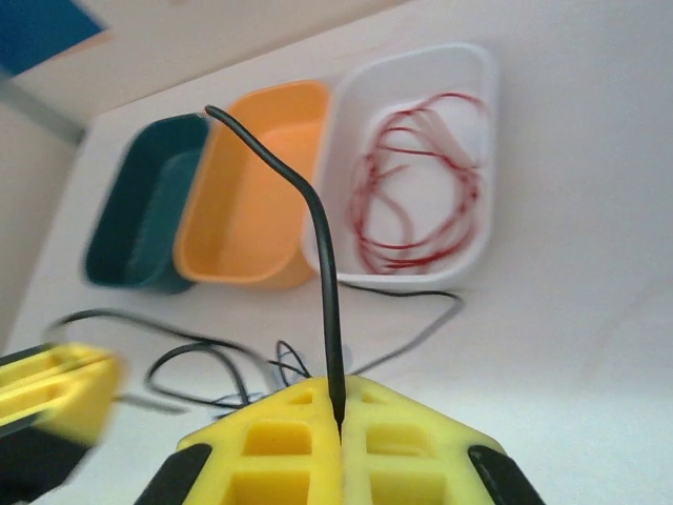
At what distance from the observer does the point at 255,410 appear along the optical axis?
7.5 cm

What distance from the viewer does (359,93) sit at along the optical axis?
45.7 centimetres

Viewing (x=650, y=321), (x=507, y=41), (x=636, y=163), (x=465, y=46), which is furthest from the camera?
(x=507, y=41)

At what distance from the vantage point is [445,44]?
15.78 inches

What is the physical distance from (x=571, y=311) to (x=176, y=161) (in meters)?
0.554

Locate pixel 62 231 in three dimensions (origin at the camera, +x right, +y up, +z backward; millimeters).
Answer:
(-469, 35, -706)

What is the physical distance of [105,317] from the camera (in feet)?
1.868

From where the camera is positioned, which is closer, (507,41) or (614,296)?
(614,296)

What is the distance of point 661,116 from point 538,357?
9.16 inches

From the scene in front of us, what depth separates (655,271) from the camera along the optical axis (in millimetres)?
309

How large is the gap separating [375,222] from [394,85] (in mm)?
157

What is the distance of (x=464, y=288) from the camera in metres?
0.369

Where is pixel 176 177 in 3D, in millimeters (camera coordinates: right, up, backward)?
(-236, 112, -615)

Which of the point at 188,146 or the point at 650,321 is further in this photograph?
the point at 188,146

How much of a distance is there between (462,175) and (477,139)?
1.61 inches

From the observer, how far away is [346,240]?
433 millimetres

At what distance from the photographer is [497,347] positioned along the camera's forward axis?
1.110 ft
